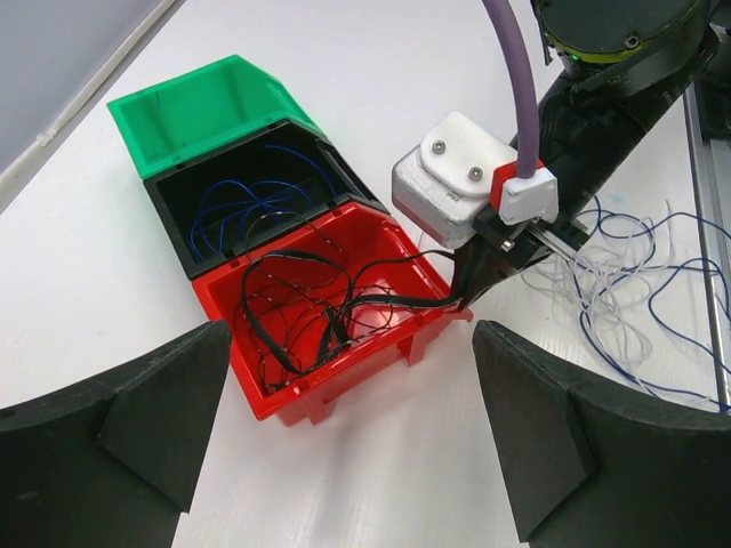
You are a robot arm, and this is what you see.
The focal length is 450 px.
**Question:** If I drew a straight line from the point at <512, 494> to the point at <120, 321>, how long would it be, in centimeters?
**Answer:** ~39.2cm

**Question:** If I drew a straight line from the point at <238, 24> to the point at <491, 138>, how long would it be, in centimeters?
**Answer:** ~60.0cm

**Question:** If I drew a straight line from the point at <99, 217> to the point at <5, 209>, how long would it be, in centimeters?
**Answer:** ~11.3cm

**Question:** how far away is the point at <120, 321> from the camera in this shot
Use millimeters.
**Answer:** ~405mm

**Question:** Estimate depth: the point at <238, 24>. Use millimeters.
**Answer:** ~640mm

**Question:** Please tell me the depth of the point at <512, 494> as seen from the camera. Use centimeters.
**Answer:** ~11.6cm

